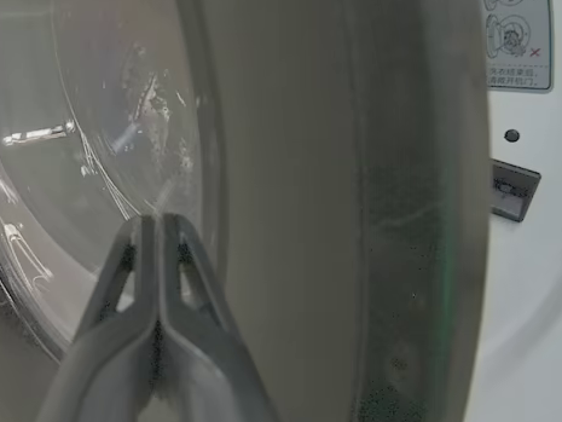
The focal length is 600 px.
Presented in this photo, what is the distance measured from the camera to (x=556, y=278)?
0.850 ft

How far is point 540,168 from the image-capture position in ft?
0.81

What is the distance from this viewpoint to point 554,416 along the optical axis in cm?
27.0

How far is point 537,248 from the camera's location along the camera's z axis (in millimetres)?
258

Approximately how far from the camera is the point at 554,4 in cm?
21.8
